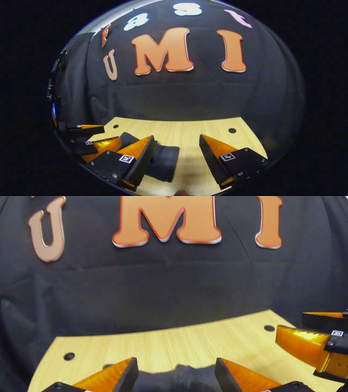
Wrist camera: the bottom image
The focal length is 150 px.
nearer to lens (the spot at <147, 316> / the light wooden table at <176, 348>):
The light wooden table at <176, 348>.
closer to viewer the spot at <283, 212> vs the spot at <239, 367>:
The spot at <239, 367>.
sensor-to-spot at <236, 383> distance:
8.5 centimetres.
nearer the camera, the spot at <229, 247> or the spot at <118, 370>:
The spot at <118, 370>.
depth at the spot at <233, 294>:
60.6 centimetres.
